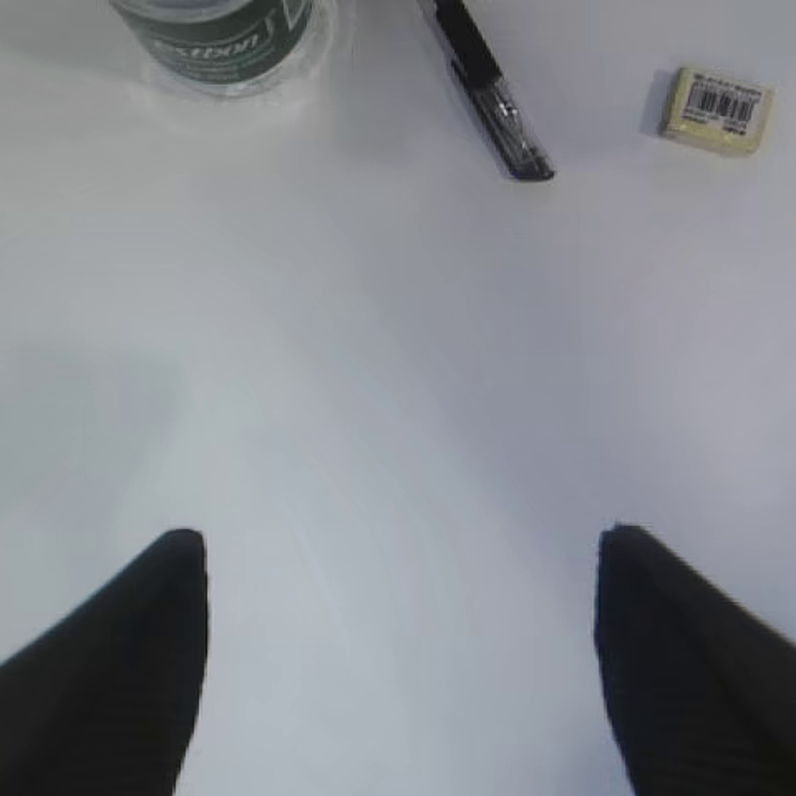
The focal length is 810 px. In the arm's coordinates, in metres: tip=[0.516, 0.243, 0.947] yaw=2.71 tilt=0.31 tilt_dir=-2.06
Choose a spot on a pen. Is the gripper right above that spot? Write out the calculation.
Pen: pixel (475, 65)
Spot straight below the gripper: (386, 431)
Error right in the picture ≈ 0.028 m
Error up in the picture ≈ 0.126 m
Picture right, in the arm's axes = (cos(yaw), sin(yaw)) = (cos(2.71), sin(2.71)) = (-0.908, 0.418)
Picture up, in the arm's axes = (-sin(yaw), cos(yaw)) = (-0.418, -0.908)
Move = error right × picture right + error up × picture up = 0.028 × (-0.908, 0.418) + 0.126 × (-0.418, -0.908) = (-0.078, -0.103) m
New position = tip + move = (0.516, 0.243) + (-0.078, -0.103) = (0.438, 0.140) m
Length of the move = √((-0.078)² + (-0.103)²) = 0.129 m
Lined up (within 0.02 m)? 0.129 ≥ 0.02, so no
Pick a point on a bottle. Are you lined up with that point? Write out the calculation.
Bottle: pixel (234, 48)
Spot straight below the gripper: (386, 431)
Error right in the picture ≈ -0.045 m
Error up in the picture ≈ 0.115 m
Picture right, in the arm's axes = (cos(yaw), sin(yaw)) = (cos(2.71), sin(2.71)) = (-0.908, 0.418)
Picture up, in the arm's axes = (-sin(yaw), cos(yaw)) = (-0.418, -0.908)
Move = error right × picture right + error up × picture up = -0.045 × (-0.908, 0.418) + 0.115 × (-0.418, -0.908) = (-0.007, -0.123) m
New position = tip + move = (0.516, 0.243) + (-0.007, -0.123) = (0.509, 0.120) m
Length of the move = √((-0.007)² + (-0.123)²) = 0.123 m
Lined up (within 0.02 m)? 0.123 ≥ 0.02, so no
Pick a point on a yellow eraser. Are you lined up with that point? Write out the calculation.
Yellow eraser: pixel (717, 111)
Spot straight below the gripper: (386, 431)
Error right in the picture ≈ 0.111 m
Error up in the picture ≈ 0.111 m
Picture right, in the arm's axes = (cos(yaw), sin(yaw)) = (cos(2.71), sin(2.71)) = (-0.908, 0.418)
Picture up, in the arm's axes = (-sin(yaw), cos(yaw)) = (-0.418, -0.908)
Move = error right × picture right + error up × picture up = 0.111 × (-0.908, 0.418) + 0.111 × (-0.418, -0.908) = (-0.147, -0.054) m
New position = tip + move = (0.516, 0.243) + (-0.147, -0.054) = (0.369, 0.189) m
Length of the move = √((-0.147)² + (-0.054)²) = 0.157 m
Lined up (within 0.02 m)? 0.157 ≥ 0.02, so no
